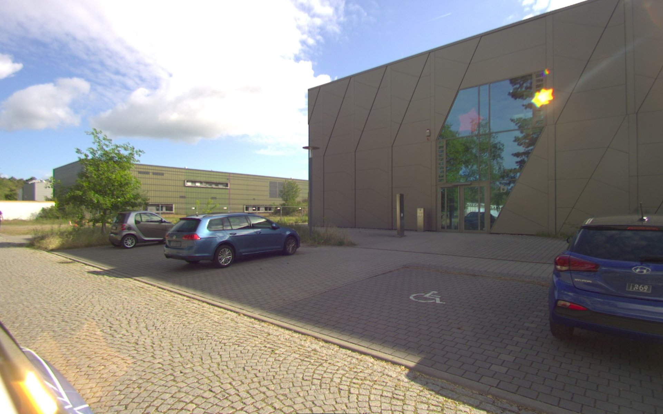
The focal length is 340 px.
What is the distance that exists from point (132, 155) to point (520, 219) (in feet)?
63.4

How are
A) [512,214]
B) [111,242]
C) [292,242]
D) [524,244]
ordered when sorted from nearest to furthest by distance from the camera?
[292,242] < [524,244] < [111,242] < [512,214]

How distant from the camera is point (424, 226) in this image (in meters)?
18.6

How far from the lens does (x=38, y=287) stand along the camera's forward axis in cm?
696

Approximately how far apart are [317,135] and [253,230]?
15.6 m

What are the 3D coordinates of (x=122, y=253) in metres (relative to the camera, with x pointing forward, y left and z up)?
(13.22, 7.84, -1.78)

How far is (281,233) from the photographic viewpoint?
1117 cm

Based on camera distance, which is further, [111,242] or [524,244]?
[111,242]

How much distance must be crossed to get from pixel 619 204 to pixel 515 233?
397cm

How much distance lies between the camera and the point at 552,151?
50.4ft

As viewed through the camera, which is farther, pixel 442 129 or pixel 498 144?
pixel 498 144

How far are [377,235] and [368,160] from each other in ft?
18.7

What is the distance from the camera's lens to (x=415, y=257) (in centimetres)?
1059

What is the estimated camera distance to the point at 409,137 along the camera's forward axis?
65.9ft

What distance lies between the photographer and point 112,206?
18.1 m

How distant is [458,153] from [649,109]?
2841 cm

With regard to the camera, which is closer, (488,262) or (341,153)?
(488,262)

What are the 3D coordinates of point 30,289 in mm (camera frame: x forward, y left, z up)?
(6825, 5852, -1621)

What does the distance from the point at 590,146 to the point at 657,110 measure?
234 cm

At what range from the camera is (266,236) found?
10638 millimetres

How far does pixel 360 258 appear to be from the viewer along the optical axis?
1047 centimetres

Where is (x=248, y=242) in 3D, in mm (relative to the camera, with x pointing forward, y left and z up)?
(10115, 2283, -1041)

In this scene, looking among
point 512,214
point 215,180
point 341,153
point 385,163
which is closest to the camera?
point 512,214
